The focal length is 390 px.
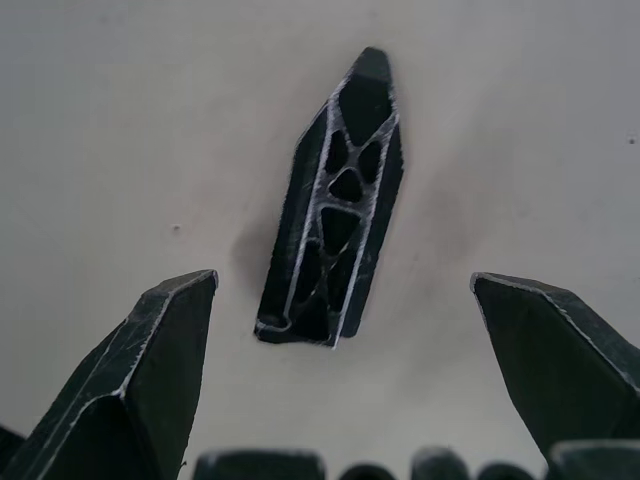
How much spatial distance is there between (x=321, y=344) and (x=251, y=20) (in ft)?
0.29

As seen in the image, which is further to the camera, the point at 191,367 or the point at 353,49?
the point at 353,49

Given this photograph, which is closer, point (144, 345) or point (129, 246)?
point (144, 345)

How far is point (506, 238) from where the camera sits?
11.2 centimetres

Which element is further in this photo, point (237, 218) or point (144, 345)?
point (237, 218)

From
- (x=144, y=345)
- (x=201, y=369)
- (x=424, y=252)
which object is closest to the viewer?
(x=144, y=345)

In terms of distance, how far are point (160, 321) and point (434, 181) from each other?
0.256 ft

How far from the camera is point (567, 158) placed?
0.11 meters

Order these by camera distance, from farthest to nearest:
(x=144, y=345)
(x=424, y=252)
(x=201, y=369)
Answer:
(x=424, y=252)
(x=201, y=369)
(x=144, y=345)

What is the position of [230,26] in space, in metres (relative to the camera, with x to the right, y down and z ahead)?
(-0.024, -0.055, 0.103)

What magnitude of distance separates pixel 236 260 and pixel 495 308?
73 millimetres

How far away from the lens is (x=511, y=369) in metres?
0.09

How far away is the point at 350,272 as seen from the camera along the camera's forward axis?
102mm

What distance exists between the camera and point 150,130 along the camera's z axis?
11.2cm

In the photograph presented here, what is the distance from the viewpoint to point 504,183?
10.8cm

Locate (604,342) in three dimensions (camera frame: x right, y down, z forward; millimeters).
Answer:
(47, 18, 64)

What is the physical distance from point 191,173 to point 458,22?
0.271ft

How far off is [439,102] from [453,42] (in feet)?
0.05

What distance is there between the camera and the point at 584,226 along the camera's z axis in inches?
4.33

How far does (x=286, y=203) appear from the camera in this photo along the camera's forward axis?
0.344ft

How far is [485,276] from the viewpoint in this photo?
0.11 m

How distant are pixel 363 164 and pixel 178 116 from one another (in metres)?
0.06

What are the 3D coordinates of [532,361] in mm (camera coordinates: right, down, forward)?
(42, 25, 78)
